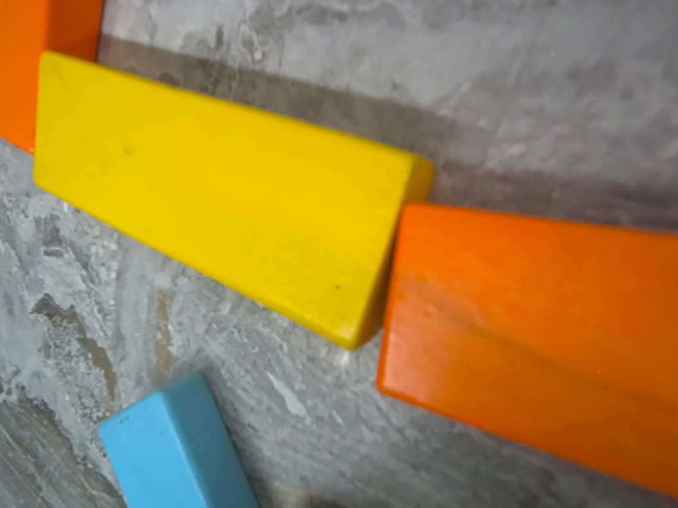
the yellow block at (264, 197) width across - 2.9 cm.
the yellow block at (264, 197) depth - 7.3 cm.
the light blue block at (187, 492) depth (from camera) - 9.2 cm.
